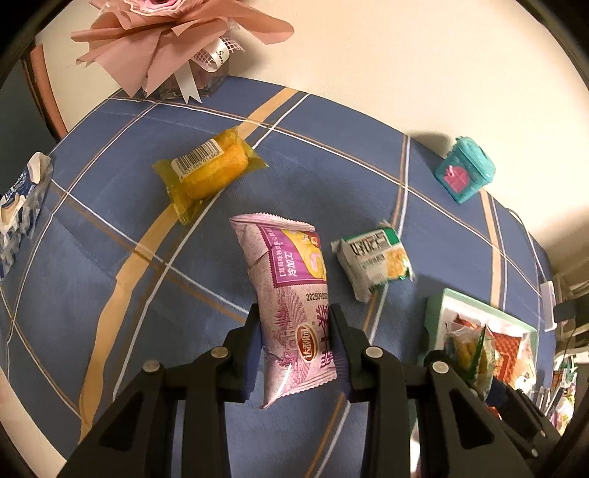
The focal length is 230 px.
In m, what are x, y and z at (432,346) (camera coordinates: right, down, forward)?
(0.131, 0.089, 0.171)

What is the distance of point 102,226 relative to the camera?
0.188 m

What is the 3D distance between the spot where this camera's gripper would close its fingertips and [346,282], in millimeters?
93

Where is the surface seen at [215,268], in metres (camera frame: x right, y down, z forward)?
(-0.069, 0.015, 0.194)

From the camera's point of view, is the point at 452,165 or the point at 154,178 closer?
the point at 154,178

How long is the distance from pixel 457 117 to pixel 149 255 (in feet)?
1.622

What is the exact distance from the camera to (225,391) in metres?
0.064

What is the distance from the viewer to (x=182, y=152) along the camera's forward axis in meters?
0.243

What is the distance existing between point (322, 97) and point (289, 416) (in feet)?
1.519

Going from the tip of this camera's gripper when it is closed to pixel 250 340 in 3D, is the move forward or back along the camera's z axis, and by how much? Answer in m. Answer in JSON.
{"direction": "back", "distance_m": 0.042}

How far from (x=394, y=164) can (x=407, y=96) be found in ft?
0.474

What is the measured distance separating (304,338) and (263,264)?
40mm

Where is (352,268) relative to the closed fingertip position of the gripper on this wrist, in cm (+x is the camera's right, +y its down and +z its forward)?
(5.2, -2.1, 6.5)

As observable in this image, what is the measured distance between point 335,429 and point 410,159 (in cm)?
37.6

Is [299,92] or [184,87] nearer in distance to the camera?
[184,87]

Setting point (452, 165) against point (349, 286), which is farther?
point (452, 165)

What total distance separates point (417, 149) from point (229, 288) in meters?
0.375

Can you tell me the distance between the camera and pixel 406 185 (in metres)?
0.276

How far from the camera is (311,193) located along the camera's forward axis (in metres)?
0.241

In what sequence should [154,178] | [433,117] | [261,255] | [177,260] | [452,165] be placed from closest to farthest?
[261,255]
[177,260]
[154,178]
[452,165]
[433,117]

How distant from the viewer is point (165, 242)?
194mm

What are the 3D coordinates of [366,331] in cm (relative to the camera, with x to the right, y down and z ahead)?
(6.8, 7.3, 19.4)

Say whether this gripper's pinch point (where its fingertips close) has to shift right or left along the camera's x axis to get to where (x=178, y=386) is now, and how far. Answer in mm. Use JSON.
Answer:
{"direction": "left", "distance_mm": 40}

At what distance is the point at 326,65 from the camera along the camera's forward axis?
28.9 centimetres

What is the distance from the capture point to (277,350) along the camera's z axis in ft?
0.324

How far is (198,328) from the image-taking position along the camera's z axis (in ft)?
0.562

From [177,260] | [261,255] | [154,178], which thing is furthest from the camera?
[154,178]
